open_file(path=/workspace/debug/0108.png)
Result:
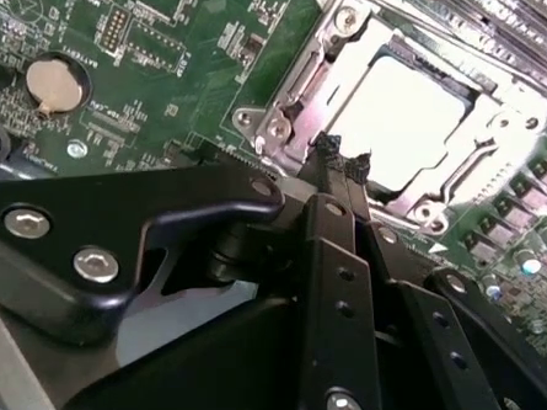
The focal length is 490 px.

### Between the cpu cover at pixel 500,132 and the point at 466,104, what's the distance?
~1.8 cm

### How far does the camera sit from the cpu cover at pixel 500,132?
~17.7 cm

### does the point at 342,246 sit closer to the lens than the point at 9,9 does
yes

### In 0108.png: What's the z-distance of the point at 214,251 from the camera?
~10.8 cm

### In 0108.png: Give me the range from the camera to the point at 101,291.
~7.0 cm

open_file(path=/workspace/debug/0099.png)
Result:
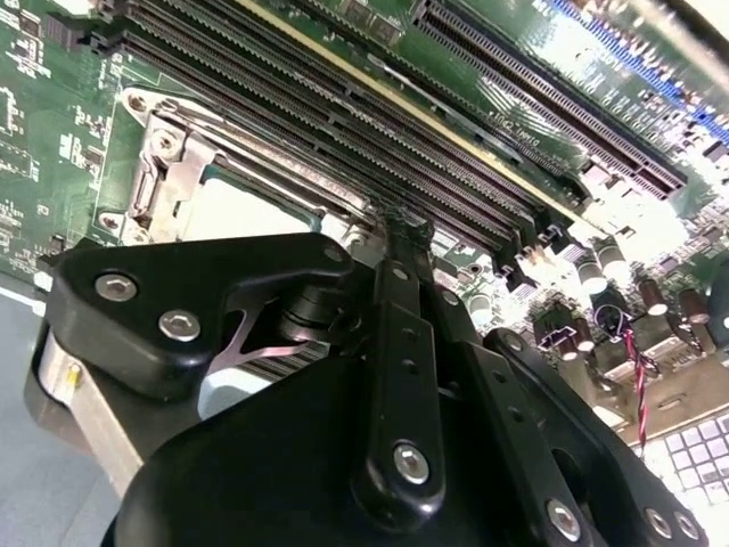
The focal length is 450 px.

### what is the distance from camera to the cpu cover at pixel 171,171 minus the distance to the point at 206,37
~2.6 cm

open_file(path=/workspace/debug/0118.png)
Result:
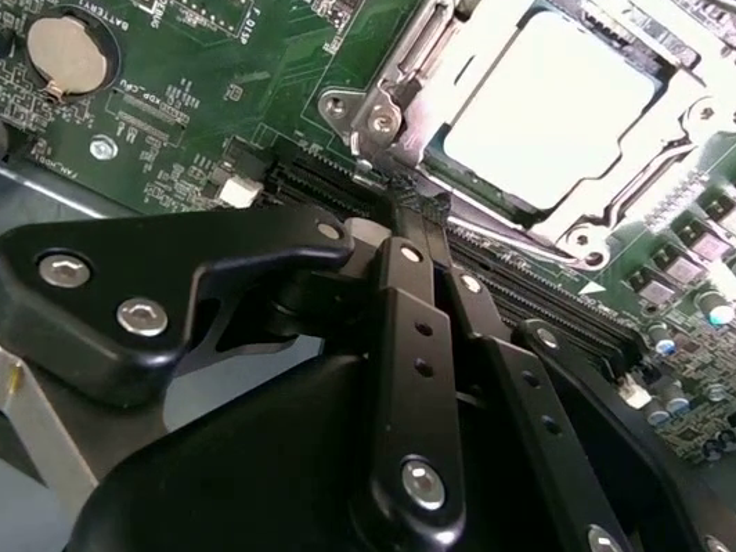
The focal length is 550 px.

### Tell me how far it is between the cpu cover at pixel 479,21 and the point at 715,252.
~10.1 cm

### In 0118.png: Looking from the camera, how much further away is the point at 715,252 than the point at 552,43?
~3.5 cm

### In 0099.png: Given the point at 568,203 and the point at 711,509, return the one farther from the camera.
the point at 711,509

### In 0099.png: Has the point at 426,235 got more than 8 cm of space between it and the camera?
yes

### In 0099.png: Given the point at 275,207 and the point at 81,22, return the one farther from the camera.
the point at 275,207

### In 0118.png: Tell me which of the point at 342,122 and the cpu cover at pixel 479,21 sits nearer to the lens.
the cpu cover at pixel 479,21

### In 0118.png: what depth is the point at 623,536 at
~7.0 cm

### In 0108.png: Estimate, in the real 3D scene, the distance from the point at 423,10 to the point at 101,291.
~14.1 cm

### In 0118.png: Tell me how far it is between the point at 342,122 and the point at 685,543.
~11.9 cm

